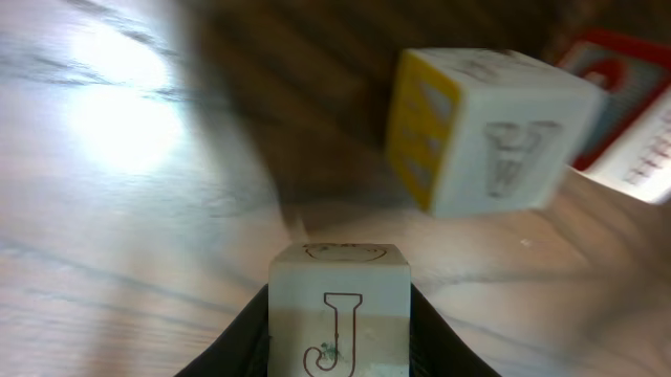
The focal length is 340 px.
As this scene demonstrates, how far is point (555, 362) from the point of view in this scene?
233mm

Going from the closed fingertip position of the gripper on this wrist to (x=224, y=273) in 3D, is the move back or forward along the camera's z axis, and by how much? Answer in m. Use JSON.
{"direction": "forward", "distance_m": 0.021}

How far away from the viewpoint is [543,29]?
0.280 ft

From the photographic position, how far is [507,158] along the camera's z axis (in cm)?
6.8

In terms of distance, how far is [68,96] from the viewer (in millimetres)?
74

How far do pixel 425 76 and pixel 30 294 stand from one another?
0.430 ft

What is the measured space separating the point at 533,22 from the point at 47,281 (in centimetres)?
15.5

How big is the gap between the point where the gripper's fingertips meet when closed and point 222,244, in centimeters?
4.0

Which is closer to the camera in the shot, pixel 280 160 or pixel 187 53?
pixel 187 53

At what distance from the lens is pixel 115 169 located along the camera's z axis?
86 millimetres

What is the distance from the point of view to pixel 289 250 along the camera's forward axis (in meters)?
0.086

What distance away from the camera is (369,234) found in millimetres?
117

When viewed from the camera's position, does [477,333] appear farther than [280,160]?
Yes

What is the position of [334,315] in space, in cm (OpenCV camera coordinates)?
(0.1, 2.8, 7.4)

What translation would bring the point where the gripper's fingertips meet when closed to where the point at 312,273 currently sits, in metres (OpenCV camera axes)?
(-0.004, -0.016, -0.020)

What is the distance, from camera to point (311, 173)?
0.098 meters

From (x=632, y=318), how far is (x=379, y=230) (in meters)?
0.209

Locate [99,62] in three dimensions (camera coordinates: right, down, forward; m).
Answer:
(-0.049, -0.026, 0.071)

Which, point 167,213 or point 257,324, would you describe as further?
point 167,213

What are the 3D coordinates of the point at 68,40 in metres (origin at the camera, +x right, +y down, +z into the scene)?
(-0.053, -0.029, 0.068)

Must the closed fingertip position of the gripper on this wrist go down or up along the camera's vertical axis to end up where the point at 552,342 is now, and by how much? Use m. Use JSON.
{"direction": "down", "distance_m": 0.062}

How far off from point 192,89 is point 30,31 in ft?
0.099

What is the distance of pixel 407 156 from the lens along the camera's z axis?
83 mm

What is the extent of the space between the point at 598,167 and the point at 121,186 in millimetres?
118

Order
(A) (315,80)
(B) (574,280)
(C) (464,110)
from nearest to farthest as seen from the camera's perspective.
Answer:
(C) (464,110) < (A) (315,80) < (B) (574,280)

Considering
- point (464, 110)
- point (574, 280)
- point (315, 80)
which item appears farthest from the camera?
point (574, 280)

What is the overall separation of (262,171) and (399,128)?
0.127 feet
